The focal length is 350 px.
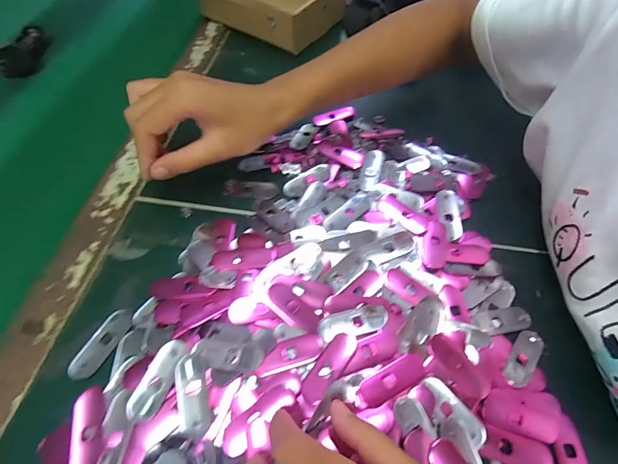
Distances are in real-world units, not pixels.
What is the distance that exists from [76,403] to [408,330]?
225mm

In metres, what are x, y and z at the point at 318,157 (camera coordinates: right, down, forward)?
(0.011, -0.074, 0.351)

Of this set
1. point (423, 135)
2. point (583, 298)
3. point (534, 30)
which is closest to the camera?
point (583, 298)

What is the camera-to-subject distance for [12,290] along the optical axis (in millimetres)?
395

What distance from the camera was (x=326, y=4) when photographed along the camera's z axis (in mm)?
459

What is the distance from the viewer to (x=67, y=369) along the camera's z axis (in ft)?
0.826

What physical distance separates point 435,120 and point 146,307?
15.40 inches

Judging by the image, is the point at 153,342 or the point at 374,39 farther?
the point at 374,39

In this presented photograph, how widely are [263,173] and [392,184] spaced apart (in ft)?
0.416

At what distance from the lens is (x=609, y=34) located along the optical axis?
0.669 feet

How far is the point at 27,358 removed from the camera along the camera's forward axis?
259mm

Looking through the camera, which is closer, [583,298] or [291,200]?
[583,298]

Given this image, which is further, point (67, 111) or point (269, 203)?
point (67, 111)

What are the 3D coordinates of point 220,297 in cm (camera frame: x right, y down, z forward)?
(-6.6, 5.0, 27.3)

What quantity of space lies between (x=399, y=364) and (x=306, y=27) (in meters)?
0.427

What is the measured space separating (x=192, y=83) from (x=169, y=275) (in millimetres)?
146

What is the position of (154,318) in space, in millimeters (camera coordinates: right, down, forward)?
(-112, 63, 266)

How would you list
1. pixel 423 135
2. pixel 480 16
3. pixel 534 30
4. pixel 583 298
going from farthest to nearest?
pixel 423 135, pixel 480 16, pixel 534 30, pixel 583 298

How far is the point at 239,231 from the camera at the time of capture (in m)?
0.310

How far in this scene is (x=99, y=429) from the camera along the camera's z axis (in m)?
0.228

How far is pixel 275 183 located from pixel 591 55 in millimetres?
261

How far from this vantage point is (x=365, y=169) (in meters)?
0.338

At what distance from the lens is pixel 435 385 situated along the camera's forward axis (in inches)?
9.00
